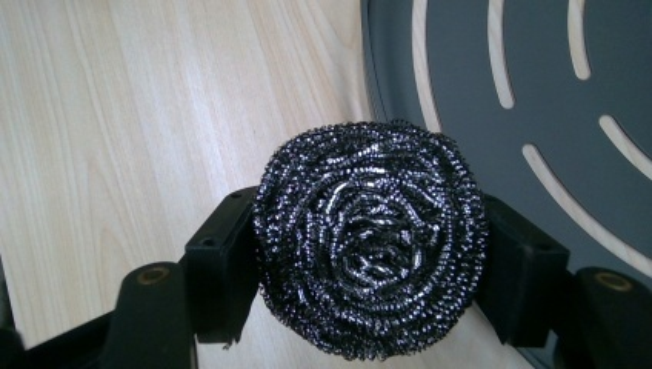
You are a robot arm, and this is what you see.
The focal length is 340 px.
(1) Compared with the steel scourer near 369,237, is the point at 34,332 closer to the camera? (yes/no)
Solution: no
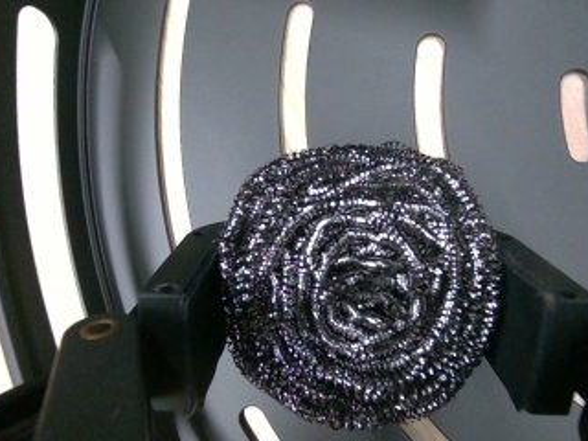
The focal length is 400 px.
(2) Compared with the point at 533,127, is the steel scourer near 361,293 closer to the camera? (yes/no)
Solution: yes
